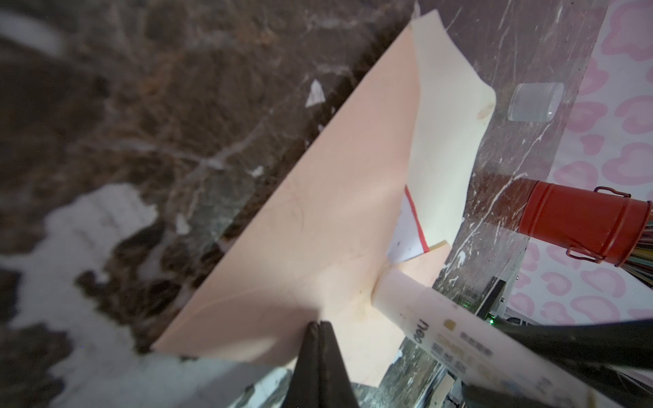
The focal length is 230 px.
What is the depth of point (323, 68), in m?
0.065
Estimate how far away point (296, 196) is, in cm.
7.0
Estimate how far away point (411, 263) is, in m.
0.138
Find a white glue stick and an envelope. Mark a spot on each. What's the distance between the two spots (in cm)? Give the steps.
White glue stick: pixel (486, 359), depth ≈ 8.6 cm
Envelope: pixel (300, 235), depth ≈ 7.5 cm
Difference across the image ≈ 8.3 cm
Depth difference = 8.6 - 7.5 = 1.1 cm
Straight-line distance = sqrt(difference across the image^2 + depth difference^2) = sqrt(8.3^2 + 1.1^2) = 8.4 cm
